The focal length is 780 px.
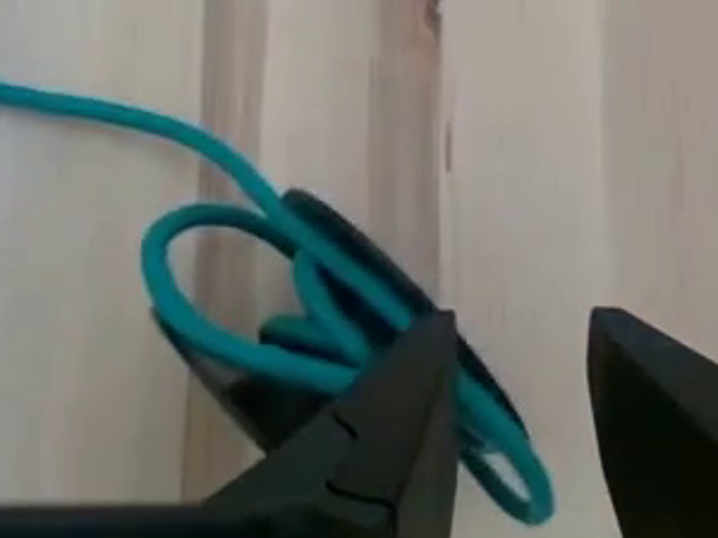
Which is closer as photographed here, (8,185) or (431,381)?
(431,381)

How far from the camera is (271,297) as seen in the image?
0.185 meters

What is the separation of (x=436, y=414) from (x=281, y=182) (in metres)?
0.111

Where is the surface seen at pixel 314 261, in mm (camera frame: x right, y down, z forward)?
(-8, -2, 159)

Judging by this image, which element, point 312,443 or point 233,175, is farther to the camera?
point 233,175

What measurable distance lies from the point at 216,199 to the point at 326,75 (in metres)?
0.041

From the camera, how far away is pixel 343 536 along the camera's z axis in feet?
0.167

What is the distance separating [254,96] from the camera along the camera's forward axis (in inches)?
7.43

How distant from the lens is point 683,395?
74mm

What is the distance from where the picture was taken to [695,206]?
19.8cm

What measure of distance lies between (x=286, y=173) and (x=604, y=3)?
9.9 centimetres

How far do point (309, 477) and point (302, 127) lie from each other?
0.136 m

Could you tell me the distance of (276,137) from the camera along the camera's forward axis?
18.9cm

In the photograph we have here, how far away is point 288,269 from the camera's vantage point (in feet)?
0.609

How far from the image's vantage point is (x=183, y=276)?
183 millimetres

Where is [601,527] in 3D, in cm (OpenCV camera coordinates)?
(6.0, 6.3, 18.8)

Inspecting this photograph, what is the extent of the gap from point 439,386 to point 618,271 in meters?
0.123

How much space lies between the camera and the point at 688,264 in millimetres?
197

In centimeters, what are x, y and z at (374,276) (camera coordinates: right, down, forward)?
(0.4, 0.1, 15.7)

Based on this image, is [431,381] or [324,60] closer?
[431,381]

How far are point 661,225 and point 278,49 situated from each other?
0.109 metres
